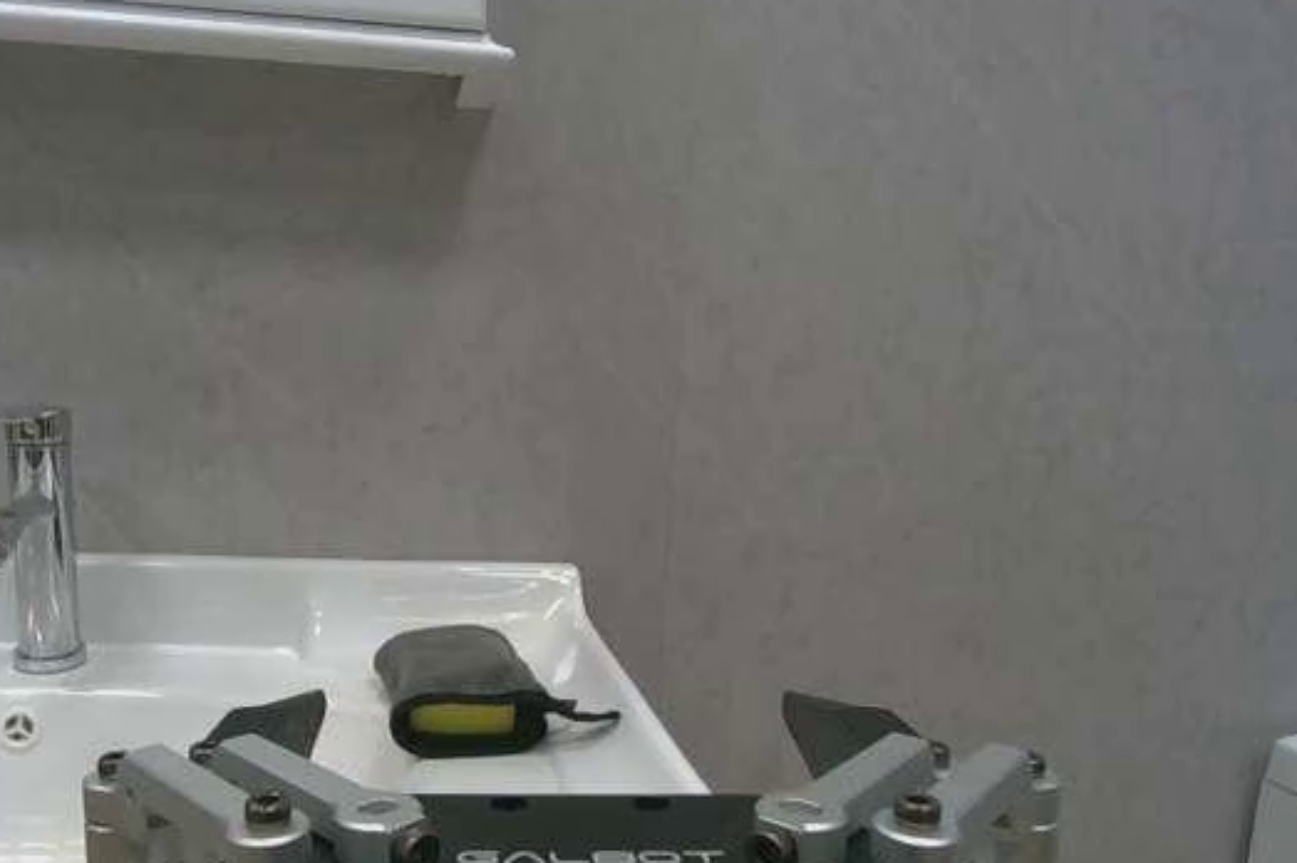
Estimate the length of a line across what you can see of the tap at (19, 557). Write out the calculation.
Real span ≈ 19.3 cm
Edges: (10, 411), (27, 670)
Span in pixels = √((27 − 10)² + (670 − 411)²) = 260 px
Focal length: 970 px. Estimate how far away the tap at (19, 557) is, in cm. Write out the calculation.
Depth = focal length × real span / span in pixels = 970 × 19.3 / 260 = 72.0 cm
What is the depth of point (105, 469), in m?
0.773
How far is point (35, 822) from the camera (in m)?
0.657
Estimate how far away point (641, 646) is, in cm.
84.6
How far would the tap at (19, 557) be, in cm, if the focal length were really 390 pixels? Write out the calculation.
Depth = focal length × real span / span in pixels = 390 × 19.3 / 260 = 28.9 cm
